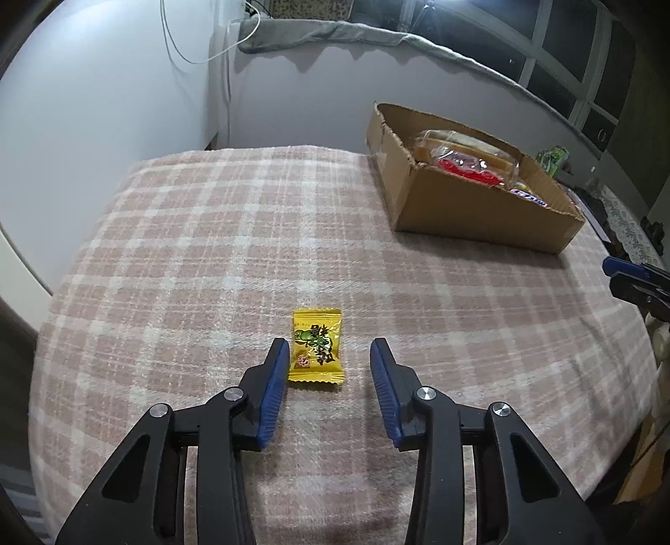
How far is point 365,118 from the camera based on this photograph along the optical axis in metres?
0.595

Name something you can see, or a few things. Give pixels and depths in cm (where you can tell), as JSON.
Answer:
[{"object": "grey fabric strip", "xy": [335, 35]}, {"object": "white cable", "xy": [190, 61]}, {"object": "pink-and-white plaid cloth", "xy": [235, 234], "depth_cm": 18.1}]

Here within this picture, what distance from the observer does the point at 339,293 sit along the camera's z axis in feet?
0.528

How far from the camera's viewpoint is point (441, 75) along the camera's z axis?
480mm

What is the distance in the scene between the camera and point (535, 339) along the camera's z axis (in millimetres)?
154

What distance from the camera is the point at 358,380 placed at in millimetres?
127

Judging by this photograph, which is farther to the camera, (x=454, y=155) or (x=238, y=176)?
(x=238, y=176)

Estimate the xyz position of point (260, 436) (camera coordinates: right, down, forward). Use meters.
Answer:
(-0.021, 0.046, 0.064)

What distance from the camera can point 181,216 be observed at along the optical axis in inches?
7.32

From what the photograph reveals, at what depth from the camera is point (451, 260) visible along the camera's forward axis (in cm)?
19.2

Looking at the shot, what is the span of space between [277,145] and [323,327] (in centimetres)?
65.9

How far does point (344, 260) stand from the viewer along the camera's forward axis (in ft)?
0.584

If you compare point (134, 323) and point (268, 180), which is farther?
point (268, 180)

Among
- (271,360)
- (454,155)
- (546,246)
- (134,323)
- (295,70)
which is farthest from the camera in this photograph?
(295,70)

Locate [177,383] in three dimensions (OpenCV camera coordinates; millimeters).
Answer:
(-81, 55, 111)

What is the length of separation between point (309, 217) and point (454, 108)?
0.680 meters

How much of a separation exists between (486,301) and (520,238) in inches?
3.77

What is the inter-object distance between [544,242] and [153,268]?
0.367 meters
